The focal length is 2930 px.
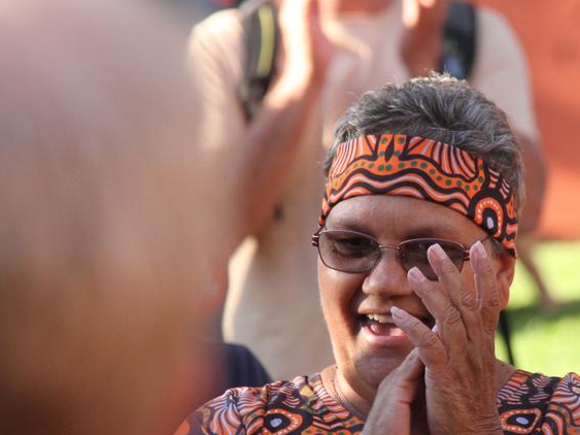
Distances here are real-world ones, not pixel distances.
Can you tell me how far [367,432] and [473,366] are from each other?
0.73 feet

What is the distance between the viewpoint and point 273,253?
781 centimetres

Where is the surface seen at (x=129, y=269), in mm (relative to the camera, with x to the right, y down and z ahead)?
(-113, 37, 2061)

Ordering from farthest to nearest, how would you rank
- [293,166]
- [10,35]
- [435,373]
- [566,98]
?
[566,98] → [293,166] → [435,373] → [10,35]

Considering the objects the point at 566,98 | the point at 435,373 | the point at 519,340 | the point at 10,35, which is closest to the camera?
the point at 10,35

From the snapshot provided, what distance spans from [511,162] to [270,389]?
68 centimetres

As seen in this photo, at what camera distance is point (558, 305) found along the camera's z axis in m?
15.3

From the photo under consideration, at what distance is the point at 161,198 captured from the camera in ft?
6.93

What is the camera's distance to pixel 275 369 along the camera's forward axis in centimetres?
778

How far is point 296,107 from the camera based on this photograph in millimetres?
7438

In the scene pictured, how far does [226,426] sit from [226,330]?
2.70 m

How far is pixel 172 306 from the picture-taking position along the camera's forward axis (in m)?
2.15

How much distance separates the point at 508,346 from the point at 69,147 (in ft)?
17.2

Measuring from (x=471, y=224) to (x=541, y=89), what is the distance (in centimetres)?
1368

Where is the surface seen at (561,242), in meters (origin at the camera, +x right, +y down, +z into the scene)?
(1.83, 0.17, 19.67)

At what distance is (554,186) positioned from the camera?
1979 cm

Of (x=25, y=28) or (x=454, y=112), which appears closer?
(x=25, y=28)

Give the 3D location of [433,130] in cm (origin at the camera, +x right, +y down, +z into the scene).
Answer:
(28, -17, 571)

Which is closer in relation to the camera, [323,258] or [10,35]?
[10,35]

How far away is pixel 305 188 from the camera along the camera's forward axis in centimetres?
773

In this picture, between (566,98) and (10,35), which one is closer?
(10,35)

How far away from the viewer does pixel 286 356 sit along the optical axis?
305 inches

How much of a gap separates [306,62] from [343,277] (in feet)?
6.38
